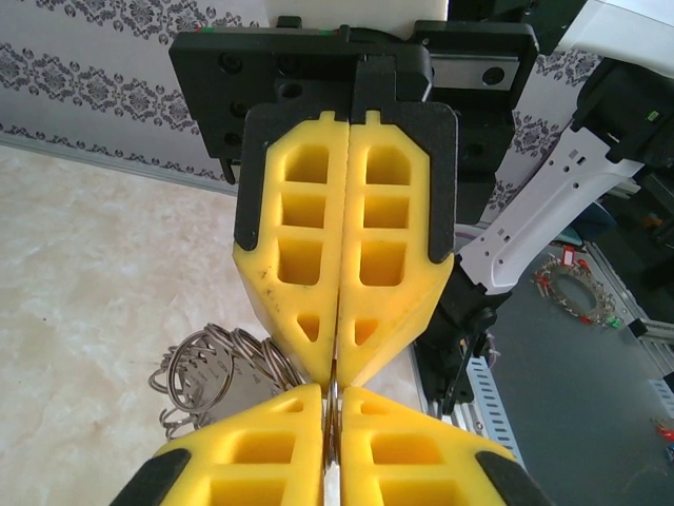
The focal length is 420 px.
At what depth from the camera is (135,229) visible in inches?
22.16

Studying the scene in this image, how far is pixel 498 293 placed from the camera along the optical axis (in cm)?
48.5

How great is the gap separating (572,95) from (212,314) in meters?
0.675

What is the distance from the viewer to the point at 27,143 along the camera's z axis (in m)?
0.637

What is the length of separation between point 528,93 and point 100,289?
2.307ft

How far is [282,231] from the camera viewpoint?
97 millimetres

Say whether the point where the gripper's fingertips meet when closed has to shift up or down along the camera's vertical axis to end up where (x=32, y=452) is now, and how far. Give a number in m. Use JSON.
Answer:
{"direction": "down", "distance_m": 0.137}

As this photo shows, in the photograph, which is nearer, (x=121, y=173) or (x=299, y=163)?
(x=299, y=163)

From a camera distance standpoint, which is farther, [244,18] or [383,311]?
[244,18]

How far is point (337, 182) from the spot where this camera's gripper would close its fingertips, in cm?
5.2

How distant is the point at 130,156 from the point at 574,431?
0.820 metres

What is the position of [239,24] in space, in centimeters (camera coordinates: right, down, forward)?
(-12.7, -32.5, 57.7)

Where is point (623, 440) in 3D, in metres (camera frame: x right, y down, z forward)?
(0.427, 0.266, 0.594)

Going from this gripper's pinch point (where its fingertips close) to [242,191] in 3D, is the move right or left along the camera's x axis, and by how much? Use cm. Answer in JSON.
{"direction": "left", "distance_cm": 2.2}

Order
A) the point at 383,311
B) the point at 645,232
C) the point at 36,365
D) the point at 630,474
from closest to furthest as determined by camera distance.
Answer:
the point at 383,311 → the point at 36,365 → the point at 630,474 → the point at 645,232

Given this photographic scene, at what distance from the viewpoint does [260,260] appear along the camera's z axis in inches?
3.76

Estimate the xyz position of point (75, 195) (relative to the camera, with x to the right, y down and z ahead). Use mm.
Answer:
(-352, -84, 568)

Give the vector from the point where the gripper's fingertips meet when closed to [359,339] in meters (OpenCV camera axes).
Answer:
(0.006, -0.015, 0.001)

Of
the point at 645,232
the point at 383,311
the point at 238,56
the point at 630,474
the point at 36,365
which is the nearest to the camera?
the point at 383,311

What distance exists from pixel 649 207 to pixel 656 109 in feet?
13.838

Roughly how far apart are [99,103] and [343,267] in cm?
70.3

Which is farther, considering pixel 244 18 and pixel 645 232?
pixel 645 232

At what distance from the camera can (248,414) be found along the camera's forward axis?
7.7 centimetres

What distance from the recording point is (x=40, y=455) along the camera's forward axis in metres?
0.359

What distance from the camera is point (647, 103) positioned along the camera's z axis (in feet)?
1.116

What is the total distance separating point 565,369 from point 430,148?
27.14 inches

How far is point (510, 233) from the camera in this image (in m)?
0.456
